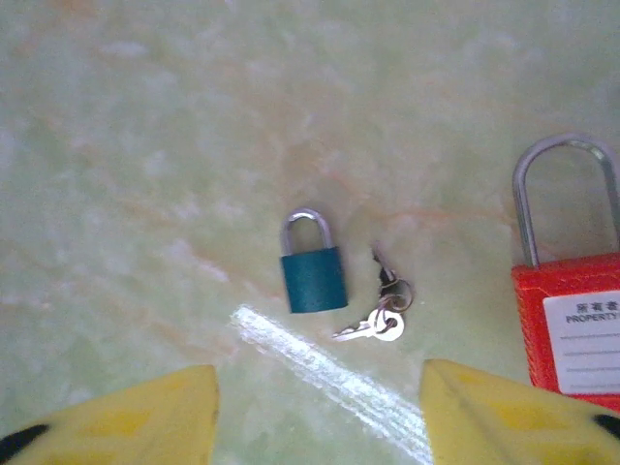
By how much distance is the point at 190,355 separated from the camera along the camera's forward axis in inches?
7.38

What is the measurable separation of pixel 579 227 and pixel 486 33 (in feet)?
0.249

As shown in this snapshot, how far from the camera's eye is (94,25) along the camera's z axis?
198 mm

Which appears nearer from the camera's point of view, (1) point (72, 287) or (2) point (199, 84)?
(2) point (199, 84)

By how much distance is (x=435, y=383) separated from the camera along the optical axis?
0.274 feet

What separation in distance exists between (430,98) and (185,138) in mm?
113

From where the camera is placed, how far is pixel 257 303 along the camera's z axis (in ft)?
0.568

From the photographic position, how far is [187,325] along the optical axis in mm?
187

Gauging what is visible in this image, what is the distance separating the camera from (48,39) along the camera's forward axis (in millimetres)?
210

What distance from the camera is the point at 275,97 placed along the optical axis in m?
0.164

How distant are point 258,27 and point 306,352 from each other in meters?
0.145

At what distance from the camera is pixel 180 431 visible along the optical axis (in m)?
0.069

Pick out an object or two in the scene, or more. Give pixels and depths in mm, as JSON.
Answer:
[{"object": "red padlock", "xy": [572, 334], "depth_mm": 113}, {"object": "small teal padlock", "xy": [314, 274], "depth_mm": 150}, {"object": "green marbled table", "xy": [145, 145], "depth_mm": 190}]

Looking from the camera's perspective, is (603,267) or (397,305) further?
(397,305)

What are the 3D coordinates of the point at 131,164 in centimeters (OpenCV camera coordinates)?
(-9.4, -3.6, 19.4)

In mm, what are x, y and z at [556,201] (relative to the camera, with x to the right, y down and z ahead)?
(85, -11, 130)

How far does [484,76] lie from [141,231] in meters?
0.171

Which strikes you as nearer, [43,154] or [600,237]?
[600,237]
